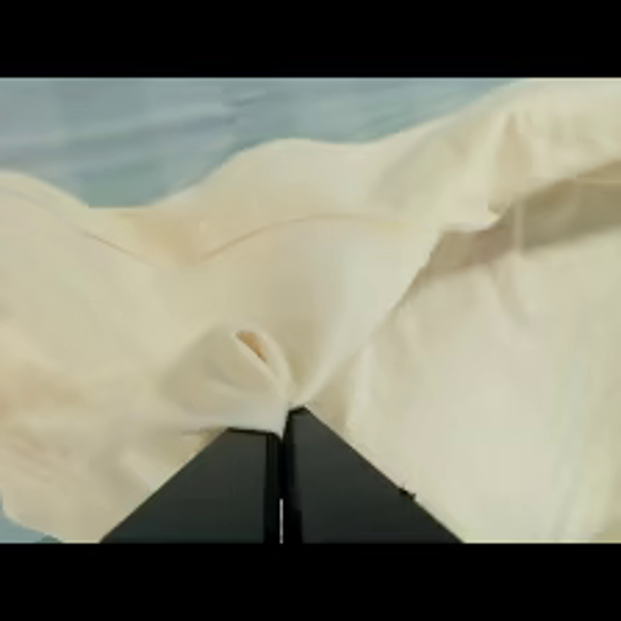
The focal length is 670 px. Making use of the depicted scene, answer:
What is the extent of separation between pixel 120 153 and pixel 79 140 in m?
0.019

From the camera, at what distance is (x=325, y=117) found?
14.01 inches

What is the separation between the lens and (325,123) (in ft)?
1.168

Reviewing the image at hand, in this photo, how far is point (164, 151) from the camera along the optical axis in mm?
317

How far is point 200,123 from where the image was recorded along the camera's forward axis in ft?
1.065

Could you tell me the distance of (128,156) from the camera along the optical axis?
0.309m

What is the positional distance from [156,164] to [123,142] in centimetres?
1.8

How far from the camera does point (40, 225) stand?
28.9 centimetres

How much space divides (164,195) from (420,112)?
0.162 m

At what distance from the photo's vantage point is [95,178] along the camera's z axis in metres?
0.302

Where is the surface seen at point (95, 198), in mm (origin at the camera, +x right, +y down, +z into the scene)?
(-88, -56, 303)

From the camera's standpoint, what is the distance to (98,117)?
0.302 metres

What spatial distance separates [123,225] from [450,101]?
0.692 ft

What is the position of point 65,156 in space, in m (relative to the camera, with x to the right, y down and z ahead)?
(-0.100, -0.073, 0.296)

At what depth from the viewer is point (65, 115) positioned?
0.296 meters

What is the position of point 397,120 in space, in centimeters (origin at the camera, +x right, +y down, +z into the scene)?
(6.2, -11.4, 37.8)

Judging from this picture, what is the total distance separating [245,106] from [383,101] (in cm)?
8.5
